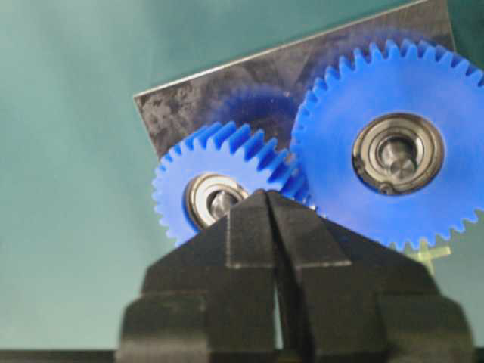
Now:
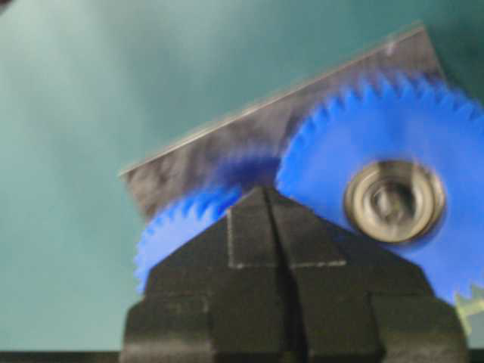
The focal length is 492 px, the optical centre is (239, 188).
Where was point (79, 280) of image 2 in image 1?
[76, 194]
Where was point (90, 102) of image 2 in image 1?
[106, 21]
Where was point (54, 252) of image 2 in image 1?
[54, 165]
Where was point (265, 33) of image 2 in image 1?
out of view
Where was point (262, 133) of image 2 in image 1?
[278, 73]
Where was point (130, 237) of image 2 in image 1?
[131, 158]
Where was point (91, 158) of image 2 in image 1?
[101, 77]
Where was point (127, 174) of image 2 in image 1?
[140, 97]
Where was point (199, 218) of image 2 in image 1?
[216, 145]
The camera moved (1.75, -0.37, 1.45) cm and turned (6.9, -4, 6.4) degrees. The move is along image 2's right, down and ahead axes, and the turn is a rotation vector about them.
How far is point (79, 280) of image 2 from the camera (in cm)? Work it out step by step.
Same point in image 1: (76, 194)
Lens distortion: small
Corrected for the turn = (76, 194) rotated by (-6.9, 4, -6.4) degrees = (117, 269)
Disparity in x = 117 - 79 = 38 px
Pixels from centre = 117 - 239 = -122 px
Depth = (focal length * move right - pixels from centre * move ahead) / disparity = (492 * 1.75 - (-122) * 1.45) / 38 = (861 - (-176.9)) / 38 = 1037.9 / 38 = 27.3 cm
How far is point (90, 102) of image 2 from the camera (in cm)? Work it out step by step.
Same point in image 1: (106, 21)
Lens distortion: small
Corrected for the turn = (106, 21) rotated by (-6.9, 4, -6.4) degrees = (132, 100)
Disparity in x = 132 - 90 = 42 px
Pixels from centre = 132 - 239 = -107 px
Depth = (focal length * move right - pixels from centre * move ahead) / disparity = (492 * 1.75 - (-107) * 1.45) / 42 = (861 - (-155.15)) / 42 = 1016.15 / 42 = 24.2 cm
